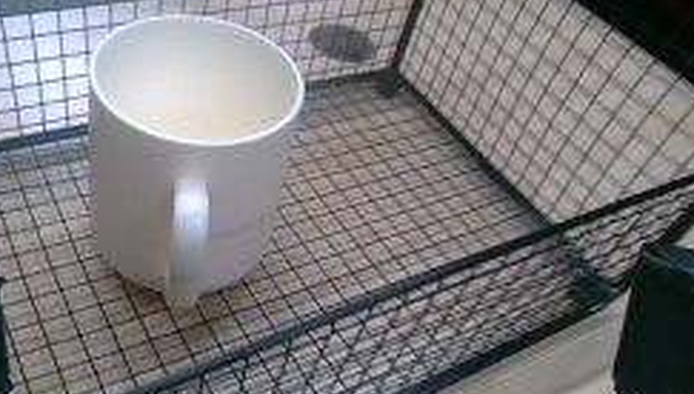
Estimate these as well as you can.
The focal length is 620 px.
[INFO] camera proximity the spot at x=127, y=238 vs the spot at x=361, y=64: the spot at x=127, y=238
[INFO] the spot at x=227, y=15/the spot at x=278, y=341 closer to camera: the spot at x=278, y=341
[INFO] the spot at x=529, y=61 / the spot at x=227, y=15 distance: 23.4 cm
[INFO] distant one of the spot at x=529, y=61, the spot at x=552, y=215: the spot at x=529, y=61
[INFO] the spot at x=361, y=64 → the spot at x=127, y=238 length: 26.0 cm
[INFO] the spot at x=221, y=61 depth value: 26.9 cm
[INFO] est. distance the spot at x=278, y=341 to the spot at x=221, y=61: 15.4 cm
